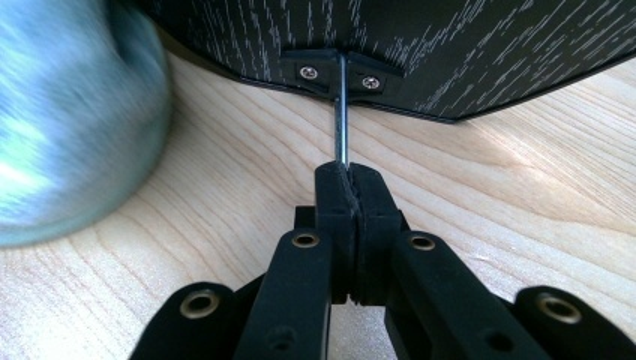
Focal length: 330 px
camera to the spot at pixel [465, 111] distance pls around 137 mm
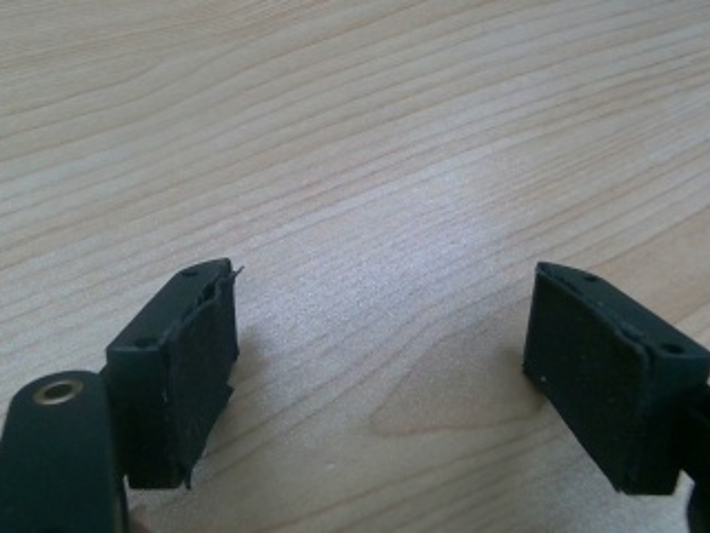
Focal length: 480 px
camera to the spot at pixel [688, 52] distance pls around 162 mm
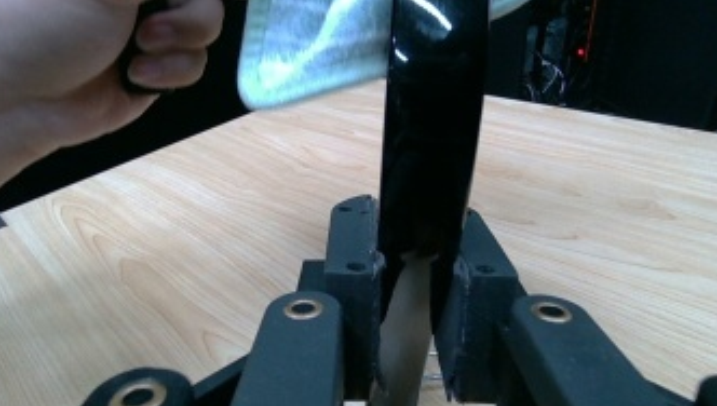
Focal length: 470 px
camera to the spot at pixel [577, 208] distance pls around 364 mm
